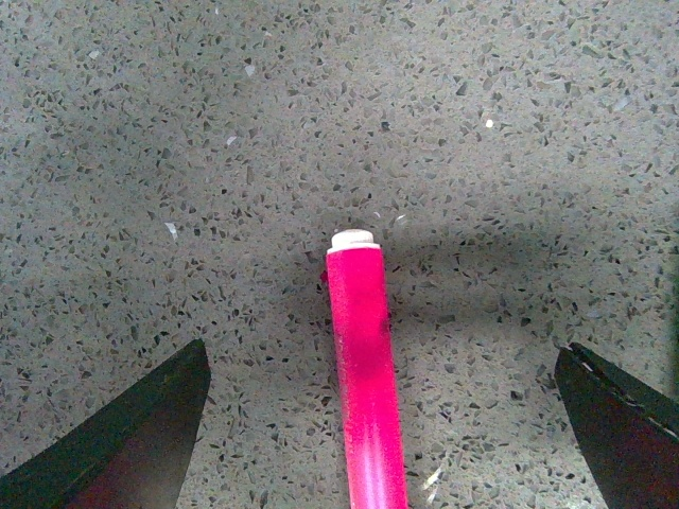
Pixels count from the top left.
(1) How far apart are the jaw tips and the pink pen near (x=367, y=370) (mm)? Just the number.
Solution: 9
